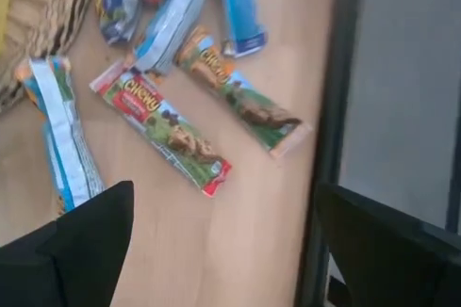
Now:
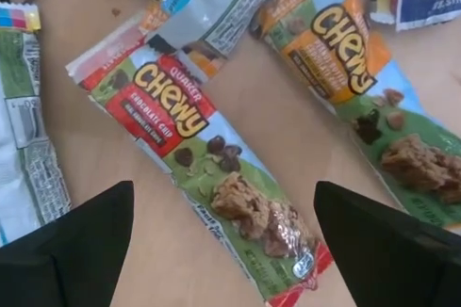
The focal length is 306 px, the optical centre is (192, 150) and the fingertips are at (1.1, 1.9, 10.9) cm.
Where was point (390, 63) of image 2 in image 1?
[234, 70]
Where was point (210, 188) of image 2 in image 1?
[166, 134]
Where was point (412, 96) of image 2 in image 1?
[245, 82]
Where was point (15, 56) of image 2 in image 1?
[63, 82]
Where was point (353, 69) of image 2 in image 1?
[218, 73]
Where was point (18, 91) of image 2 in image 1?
[67, 98]
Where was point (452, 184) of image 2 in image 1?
[270, 118]
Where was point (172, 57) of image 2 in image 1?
[140, 76]
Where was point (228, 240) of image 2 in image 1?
[178, 162]
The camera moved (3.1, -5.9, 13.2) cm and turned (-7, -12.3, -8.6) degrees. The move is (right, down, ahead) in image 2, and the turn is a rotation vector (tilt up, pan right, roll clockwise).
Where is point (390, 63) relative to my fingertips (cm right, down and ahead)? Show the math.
Same point in image 1: (234, 70)
Lens distortion: small
With the camera's turn undone = (234, 70) rotated by (7, 12.3, 8.6) degrees = (323, 36)
Parallax in x = 323 − 390 = -67 px
Pixels from centre = 323 − 192 = 131 px
Depth = (focal length × move right − pixels from centre × move ahead) ÷ parallax = (306 × 3.1 − 131 × 13.2) ÷ (-67) = (948.6 − 1729.2) ÷ (-67) = -780.6 ÷ (-67) = 11.7 cm
Right of the camera = (x − centre x) × depth ÷ focal length = (390 − 192) × 11.7 ÷ 306 = 7.6 cm
Down from the camera = (y − centre y) × depth ÷ focal length = (63 − 150) × 11.7 ÷ 306 = -3.3 cm
Offset = (right, down, depth) − fingertips = (7.6, -3.3, 11.7) − (1.1, 1.9, 10.9) = (6.5, -5.2, 0.8) cm
Between the fingers? no
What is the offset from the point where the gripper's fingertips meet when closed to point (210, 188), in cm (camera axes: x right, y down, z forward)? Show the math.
Same point in image 1: (166, 134)
Lens distortion: small
With the camera's turn undone = (166, 134) rotated by (7, 12.3, 8.6) degrees = (238, 97)
Parallax in y = 97 − 188 = -91 px
Pixels from centre = 97 − 150 = -53 px
Depth = (focal length × move down − pixels from centre × move ahead) ÷ parallax = (306 × (-5.9) − (-53) × 13.2) ÷ (-91) = (-1805.4 − (-699.6)) ÷ (-91) = -1105.8 ÷ (-91) = 12.2 cm
Right of the camera = (x − centre x) × depth ÷ focal length = (210 − 192) × 12.2 ÷ 306 = 0.7 cm
Down from the camera = (y − centre y) × depth ÷ focal length = (188 − 150) × 12.2 ÷ 306 = 1.5 cm
Offset = (right, down, depth) − fingertips = (0.7, 1.5, 12.2) − (1.1, 1.9, 10.9) = (-0.4, -0.4, 1.3) cm
Between the fingers? maybe
